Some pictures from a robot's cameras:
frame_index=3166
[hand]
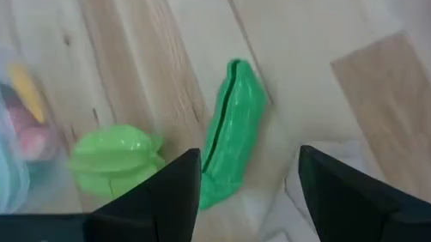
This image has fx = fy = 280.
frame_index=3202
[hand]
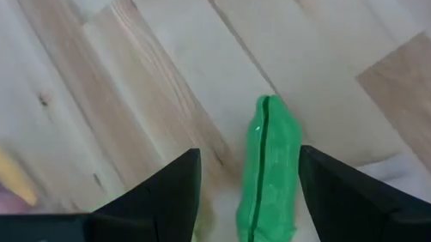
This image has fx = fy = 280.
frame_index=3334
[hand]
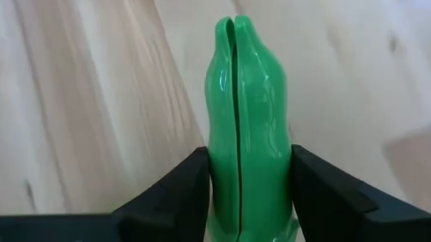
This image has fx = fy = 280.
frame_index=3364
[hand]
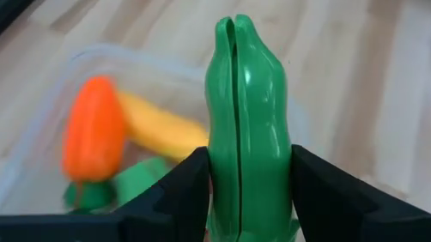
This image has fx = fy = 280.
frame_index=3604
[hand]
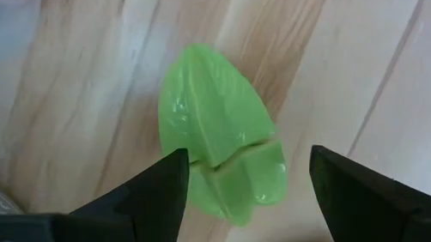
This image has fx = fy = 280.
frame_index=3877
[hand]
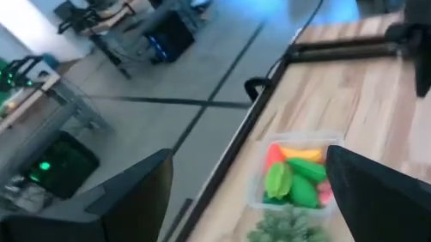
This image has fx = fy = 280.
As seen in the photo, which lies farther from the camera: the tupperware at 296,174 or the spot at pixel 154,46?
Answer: spot at pixel 154,46
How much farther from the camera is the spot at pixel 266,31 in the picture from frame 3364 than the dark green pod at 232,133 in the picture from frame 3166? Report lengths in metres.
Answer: 0.130
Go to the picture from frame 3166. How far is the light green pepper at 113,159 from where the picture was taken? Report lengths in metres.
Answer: 0.178
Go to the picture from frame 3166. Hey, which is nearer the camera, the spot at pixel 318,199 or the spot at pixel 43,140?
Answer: spot at pixel 318,199
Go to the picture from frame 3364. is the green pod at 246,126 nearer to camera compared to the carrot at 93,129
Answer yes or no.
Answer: Yes.
